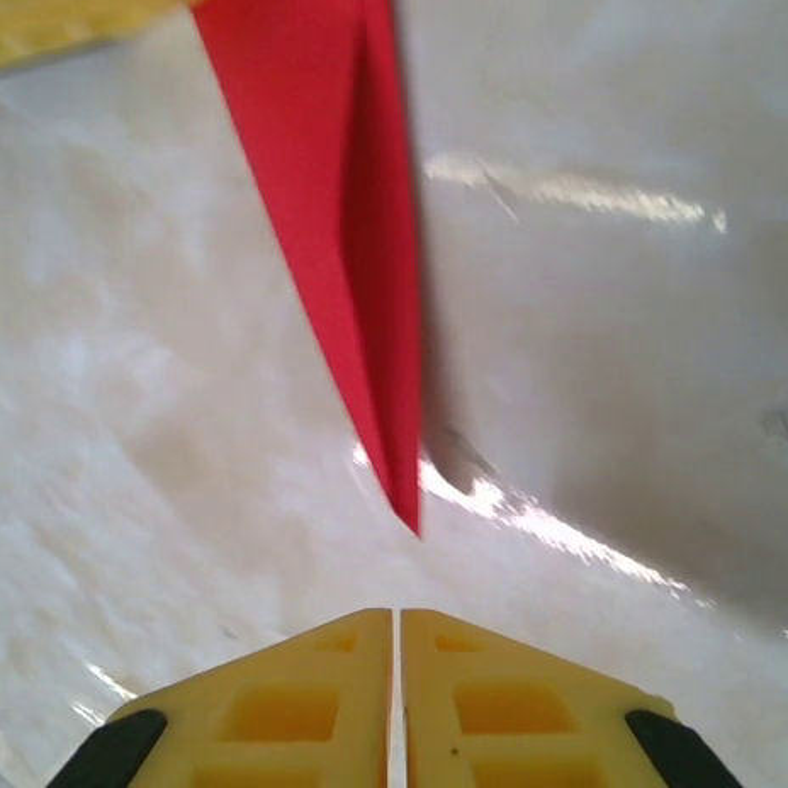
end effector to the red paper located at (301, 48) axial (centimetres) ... 5.7
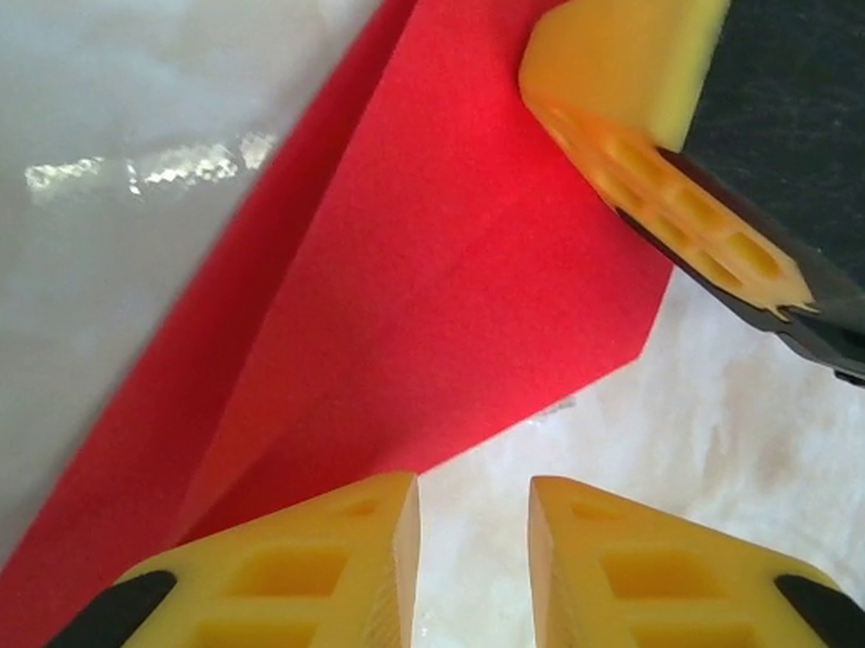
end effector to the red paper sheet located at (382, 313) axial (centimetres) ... 2.4
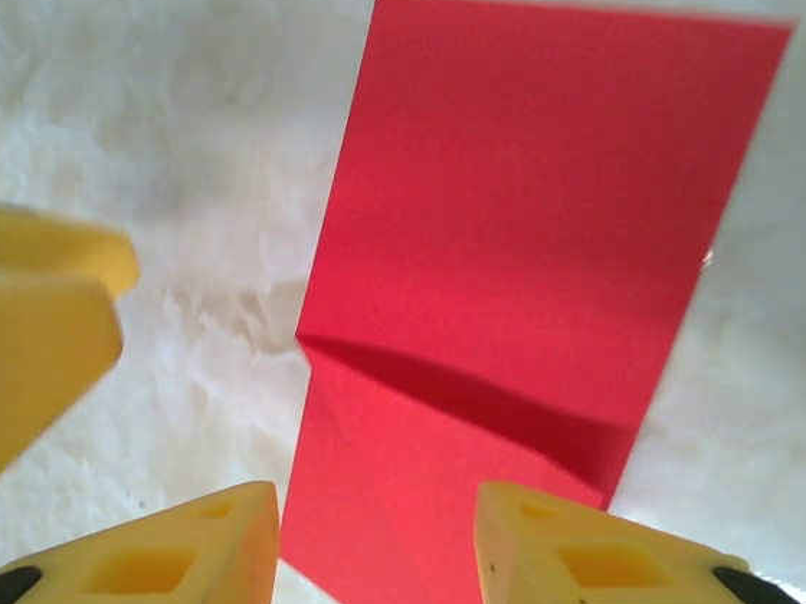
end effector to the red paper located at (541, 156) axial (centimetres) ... 6.7
